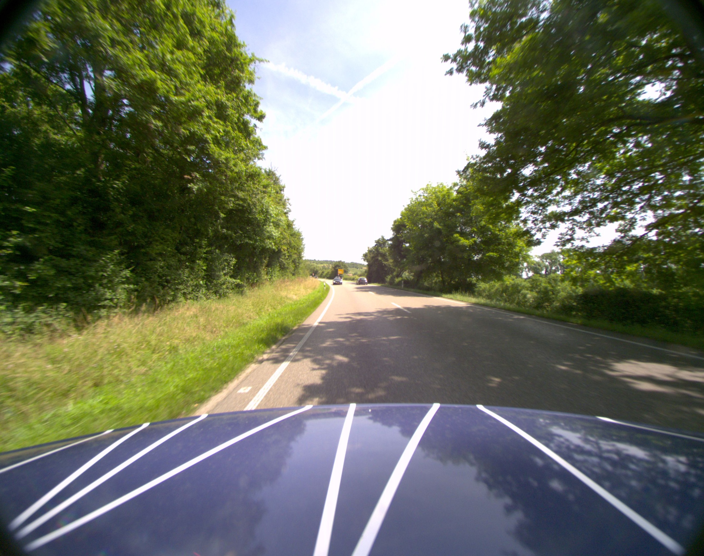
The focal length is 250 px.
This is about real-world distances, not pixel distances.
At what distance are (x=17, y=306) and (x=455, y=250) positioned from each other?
20536 mm

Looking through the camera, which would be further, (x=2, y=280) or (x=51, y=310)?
(x=51, y=310)

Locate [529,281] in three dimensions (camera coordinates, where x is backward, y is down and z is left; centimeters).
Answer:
(-3896, 17, -2775)

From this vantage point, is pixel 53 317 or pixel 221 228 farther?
pixel 221 228

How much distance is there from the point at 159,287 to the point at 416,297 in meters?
15.3

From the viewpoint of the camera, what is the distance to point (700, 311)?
637 centimetres

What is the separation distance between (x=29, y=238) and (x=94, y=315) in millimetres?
2075

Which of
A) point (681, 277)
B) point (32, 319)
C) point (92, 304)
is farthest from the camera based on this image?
point (681, 277)

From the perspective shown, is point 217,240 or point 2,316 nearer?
point 2,316

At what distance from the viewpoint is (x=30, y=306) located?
17.4ft

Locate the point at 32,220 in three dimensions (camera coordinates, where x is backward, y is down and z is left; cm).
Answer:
(-511, -125, 663)

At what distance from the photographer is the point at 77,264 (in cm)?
631

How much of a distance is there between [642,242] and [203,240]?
17.6 meters

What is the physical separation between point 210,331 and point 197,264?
486cm

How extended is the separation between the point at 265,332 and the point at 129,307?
4.13 meters

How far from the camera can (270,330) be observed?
7.38 m

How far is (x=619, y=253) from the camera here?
9447 millimetres

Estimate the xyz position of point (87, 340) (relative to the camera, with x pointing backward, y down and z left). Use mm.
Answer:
(-4903, 1179, 5285)

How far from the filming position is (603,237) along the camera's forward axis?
30.9 ft

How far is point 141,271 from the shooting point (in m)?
7.99

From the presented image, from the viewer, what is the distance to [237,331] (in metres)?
8.49

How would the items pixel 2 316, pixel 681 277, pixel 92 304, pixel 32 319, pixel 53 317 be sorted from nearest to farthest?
pixel 2 316 → pixel 32 319 → pixel 53 317 → pixel 92 304 → pixel 681 277

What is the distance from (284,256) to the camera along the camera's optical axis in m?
25.3
